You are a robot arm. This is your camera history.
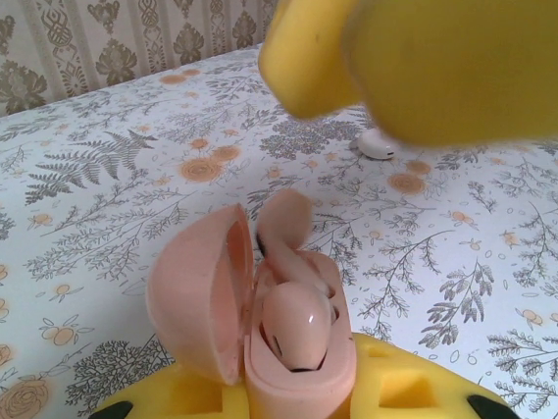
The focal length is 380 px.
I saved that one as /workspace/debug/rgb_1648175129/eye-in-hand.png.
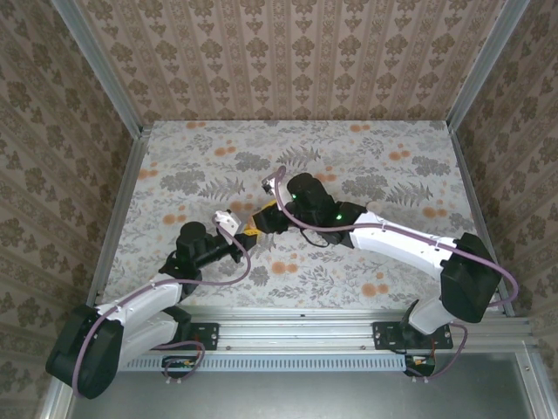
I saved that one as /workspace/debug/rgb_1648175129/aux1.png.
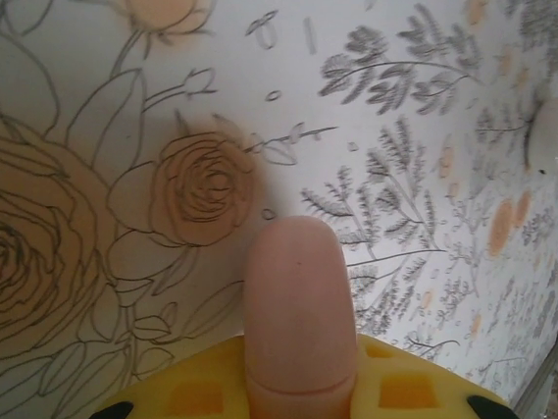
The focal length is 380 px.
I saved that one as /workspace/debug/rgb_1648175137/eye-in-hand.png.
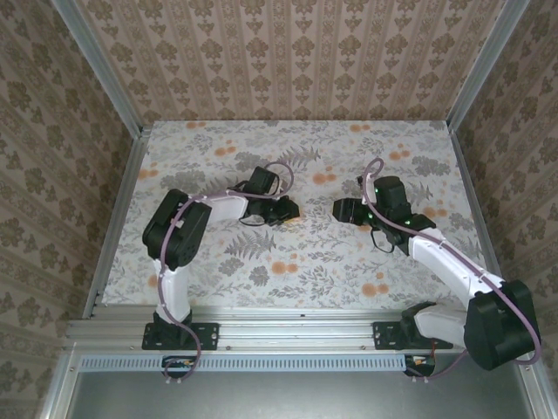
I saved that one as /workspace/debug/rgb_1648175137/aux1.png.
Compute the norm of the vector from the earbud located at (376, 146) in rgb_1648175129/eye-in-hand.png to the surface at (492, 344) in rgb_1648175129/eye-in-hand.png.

about 250 mm

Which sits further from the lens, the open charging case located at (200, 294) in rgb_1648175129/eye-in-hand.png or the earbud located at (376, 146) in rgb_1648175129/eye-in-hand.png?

the earbud

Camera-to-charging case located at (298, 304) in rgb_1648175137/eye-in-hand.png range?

about 62 mm

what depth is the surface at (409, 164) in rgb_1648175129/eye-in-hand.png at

about 437 mm

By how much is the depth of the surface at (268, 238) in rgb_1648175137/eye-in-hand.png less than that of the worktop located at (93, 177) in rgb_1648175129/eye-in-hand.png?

322 mm

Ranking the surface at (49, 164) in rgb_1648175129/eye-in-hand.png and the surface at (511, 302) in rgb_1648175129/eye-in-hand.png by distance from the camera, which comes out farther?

the surface at (49, 164) in rgb_1648175129/eye-in-hand.png

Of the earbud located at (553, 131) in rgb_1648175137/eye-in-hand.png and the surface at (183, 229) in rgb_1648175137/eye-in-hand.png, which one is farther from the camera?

the earbud located at (553, 131) in rgb_1648175137/eye-in-hand.png

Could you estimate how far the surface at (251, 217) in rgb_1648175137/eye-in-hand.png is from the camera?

about 98 mm

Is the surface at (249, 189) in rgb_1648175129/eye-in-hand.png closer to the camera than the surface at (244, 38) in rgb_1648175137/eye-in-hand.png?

no

